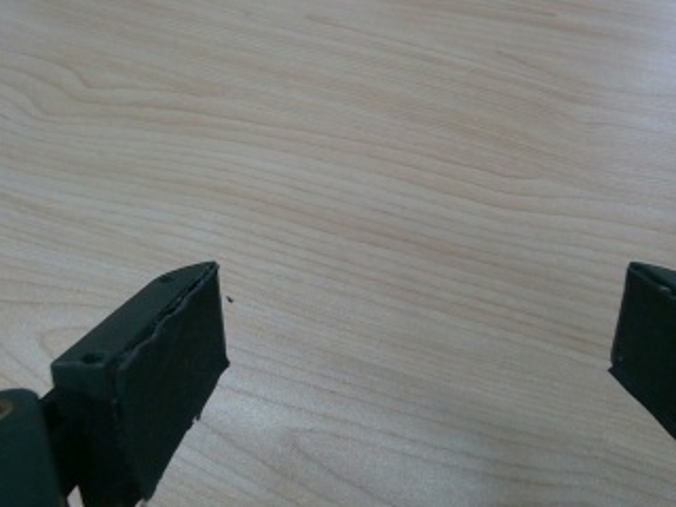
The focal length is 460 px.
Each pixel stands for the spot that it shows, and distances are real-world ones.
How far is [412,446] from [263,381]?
4.8 centimetres

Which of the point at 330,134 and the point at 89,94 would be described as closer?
the point at 330,134

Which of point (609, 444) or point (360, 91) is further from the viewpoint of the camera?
point (360, 91)

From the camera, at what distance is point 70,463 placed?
6.4 centimetres

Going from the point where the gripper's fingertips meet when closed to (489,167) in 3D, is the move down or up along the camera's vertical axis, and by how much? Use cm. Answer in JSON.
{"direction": "up", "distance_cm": 4.3}

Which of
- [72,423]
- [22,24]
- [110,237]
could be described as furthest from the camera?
[22,24]

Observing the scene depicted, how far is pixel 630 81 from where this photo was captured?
0.738 feet

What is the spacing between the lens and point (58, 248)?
177 millimetres

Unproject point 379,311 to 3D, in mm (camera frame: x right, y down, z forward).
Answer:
(14, 19, 152)

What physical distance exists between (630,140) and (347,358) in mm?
164

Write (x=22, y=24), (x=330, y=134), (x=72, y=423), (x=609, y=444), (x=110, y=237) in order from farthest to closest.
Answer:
(x=22, y=24) → (x=330, y=134) → (x=110, y=237) → (x=609, y=444) → (x=72, y=423)

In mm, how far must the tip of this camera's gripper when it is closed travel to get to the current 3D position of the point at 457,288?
51

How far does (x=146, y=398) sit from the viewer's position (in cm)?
6.9

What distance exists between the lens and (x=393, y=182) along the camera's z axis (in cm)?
18.8

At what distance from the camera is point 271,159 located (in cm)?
20.1

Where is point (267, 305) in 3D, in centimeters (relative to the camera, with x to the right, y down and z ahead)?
(-2.3, 1.7, 15.7)

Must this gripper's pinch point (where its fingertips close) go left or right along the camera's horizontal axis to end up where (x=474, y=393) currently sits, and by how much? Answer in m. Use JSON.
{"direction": "right", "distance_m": 0.022}

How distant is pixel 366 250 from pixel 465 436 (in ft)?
0.23

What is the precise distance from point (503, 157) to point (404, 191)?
4.9cm

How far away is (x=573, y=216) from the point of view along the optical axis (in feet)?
0.56

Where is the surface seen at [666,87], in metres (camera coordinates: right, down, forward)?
(0.169, -0.085, 0.221)

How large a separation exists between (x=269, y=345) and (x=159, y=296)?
70mm

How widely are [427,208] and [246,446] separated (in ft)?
0.35

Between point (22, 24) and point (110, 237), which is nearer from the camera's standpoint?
point (110, 237)

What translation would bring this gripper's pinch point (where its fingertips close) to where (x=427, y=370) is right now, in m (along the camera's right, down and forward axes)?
(0.009, 0.029, 0.028)

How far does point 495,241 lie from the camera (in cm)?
16.7

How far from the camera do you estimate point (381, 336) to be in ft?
0.48
